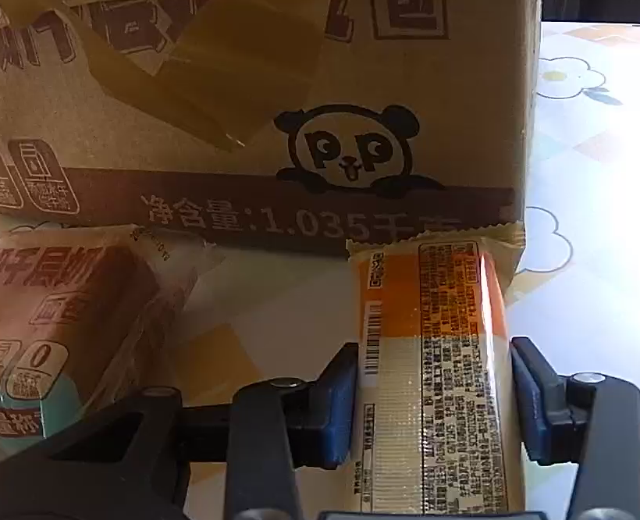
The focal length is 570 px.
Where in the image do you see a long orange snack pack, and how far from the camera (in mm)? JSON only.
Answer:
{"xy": [439, 363], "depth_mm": 115}

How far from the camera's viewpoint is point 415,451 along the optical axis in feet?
0.34

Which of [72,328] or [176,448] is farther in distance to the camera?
[72,328]

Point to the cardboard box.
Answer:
[236,10]

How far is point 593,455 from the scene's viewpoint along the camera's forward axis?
0.07m

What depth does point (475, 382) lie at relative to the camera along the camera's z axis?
11.0 centimetres

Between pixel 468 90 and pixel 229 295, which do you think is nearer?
pixel 468 90

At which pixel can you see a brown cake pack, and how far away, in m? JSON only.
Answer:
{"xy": [41, 323], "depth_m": 0.153}

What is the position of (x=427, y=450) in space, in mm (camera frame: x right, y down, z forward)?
(19, 35, 102)

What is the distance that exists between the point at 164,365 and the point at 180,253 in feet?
0.19

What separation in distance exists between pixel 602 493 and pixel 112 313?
13.7cm

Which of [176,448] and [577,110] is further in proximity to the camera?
[577,110]

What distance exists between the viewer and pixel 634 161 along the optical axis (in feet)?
0.74

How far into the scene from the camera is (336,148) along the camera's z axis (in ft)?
0.60

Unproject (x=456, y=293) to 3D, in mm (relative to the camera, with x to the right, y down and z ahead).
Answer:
(30, 8, 127)

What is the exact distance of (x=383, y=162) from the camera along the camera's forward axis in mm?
179

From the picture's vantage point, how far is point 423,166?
6.89 inches

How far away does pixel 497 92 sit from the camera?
0.15m

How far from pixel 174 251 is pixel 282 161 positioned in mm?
74

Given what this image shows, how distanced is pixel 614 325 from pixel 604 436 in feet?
0.36
